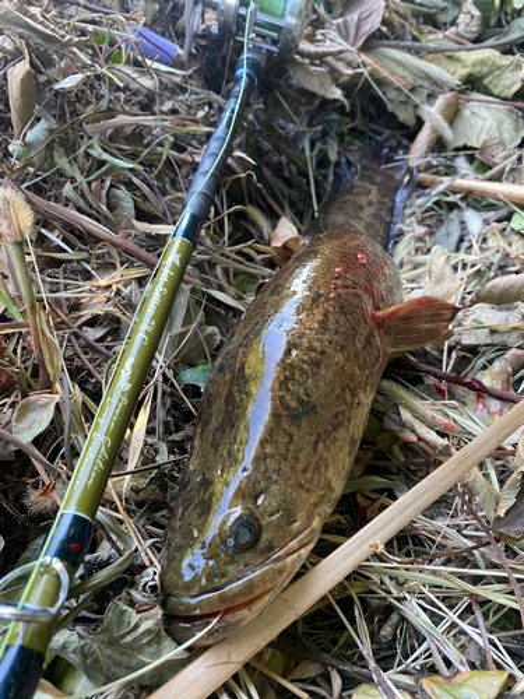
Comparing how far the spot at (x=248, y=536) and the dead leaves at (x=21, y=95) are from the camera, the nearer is the spot at (x=248, y=536).
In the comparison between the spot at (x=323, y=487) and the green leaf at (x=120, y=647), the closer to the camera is the green leaf at (x=120, y=647).
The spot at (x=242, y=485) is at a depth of 260 millimetres.
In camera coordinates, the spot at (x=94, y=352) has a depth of 336 millimetres.
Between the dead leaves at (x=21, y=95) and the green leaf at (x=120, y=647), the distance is 286 millimetres.
